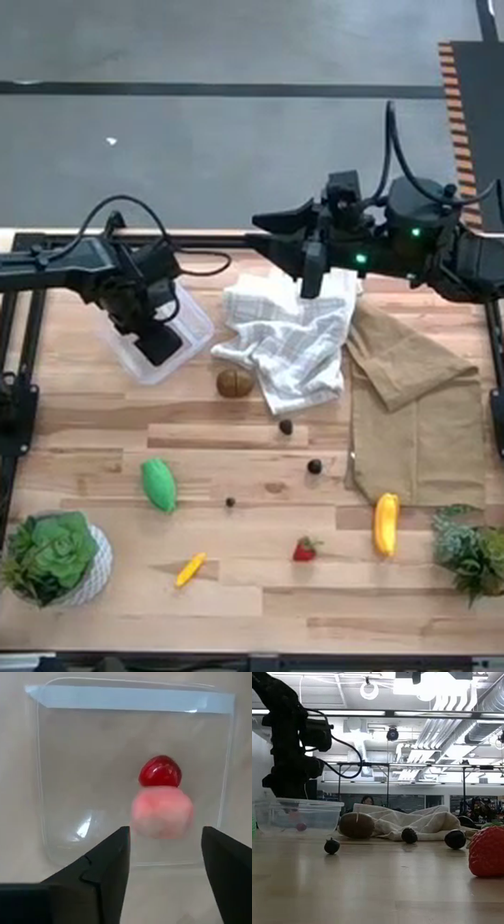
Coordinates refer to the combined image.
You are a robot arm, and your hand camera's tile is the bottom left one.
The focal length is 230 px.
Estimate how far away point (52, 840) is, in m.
0.156
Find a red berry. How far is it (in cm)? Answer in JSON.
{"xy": [160, 772], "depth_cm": 13.9}
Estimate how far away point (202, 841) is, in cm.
10.7
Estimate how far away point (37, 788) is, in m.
0.146
